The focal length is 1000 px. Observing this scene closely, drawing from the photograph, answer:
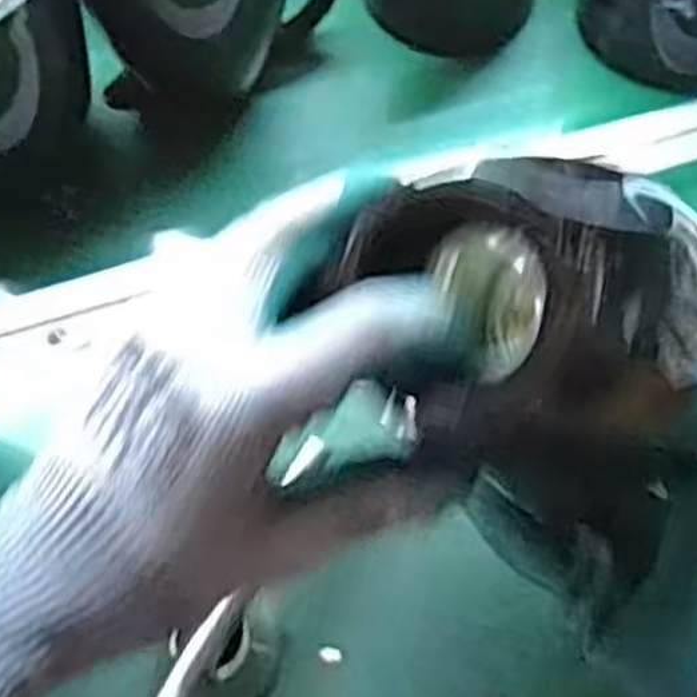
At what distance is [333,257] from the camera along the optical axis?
0.998 ft

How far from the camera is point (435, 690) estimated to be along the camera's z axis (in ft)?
1.758

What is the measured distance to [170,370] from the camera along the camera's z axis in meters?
0.287

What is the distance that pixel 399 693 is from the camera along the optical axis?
0.537 metres

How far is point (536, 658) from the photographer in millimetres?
530

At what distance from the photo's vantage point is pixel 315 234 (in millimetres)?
302

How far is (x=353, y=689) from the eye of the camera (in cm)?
53.9

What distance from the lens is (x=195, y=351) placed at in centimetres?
28.7

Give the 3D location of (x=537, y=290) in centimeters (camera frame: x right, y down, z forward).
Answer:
(5.7, -1.8, 29.9)

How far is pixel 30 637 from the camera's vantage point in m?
0.286
